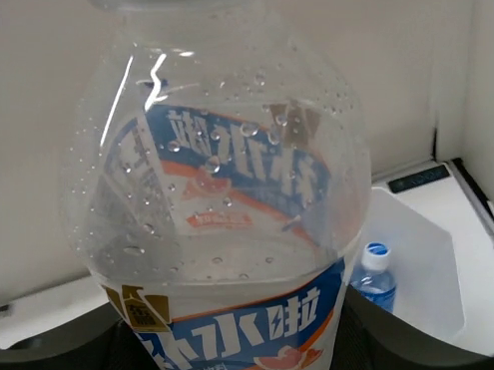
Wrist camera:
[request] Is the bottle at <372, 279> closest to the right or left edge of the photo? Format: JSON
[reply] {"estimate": "right"}
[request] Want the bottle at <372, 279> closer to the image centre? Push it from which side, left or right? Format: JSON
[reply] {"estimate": "right"}
